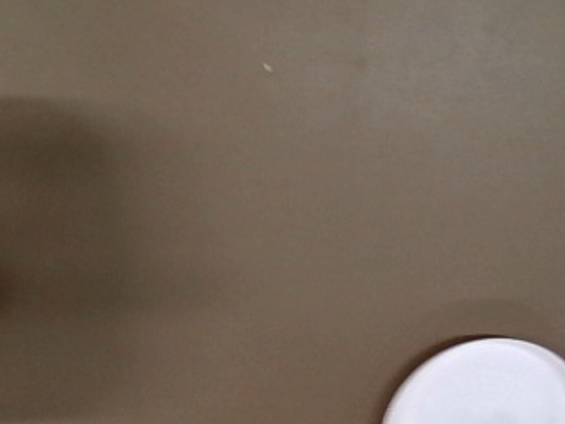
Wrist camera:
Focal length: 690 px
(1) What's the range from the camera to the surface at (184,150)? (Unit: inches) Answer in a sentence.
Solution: The distance from the camera to the surface at (184,150) is 21.2 in.
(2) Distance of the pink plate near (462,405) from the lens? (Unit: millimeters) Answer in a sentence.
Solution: The depth of the pink plate near (462,405) is 583 mm.
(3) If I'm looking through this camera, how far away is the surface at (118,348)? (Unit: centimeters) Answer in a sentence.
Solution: The surface at (118,348) appears at a camera distance of 55.8 cm.
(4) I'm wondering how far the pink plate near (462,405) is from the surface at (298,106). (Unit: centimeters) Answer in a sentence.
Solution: A straight line from the surface at (298,106) to the pink plate near (462,405) would be 28.9 cm long.
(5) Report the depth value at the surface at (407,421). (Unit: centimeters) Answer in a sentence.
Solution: The surface at (407,421) is at a depth of 57.8 cm.
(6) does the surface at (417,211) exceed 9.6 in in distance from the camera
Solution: Yep.
